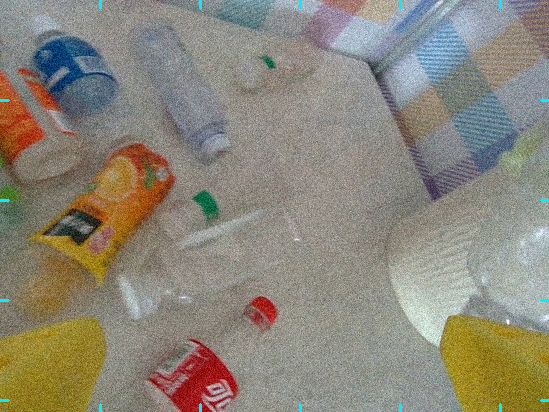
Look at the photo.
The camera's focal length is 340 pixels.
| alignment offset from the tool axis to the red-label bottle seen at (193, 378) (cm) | 5.8 left, 15.2 down |
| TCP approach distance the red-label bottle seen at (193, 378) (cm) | 10.1 |
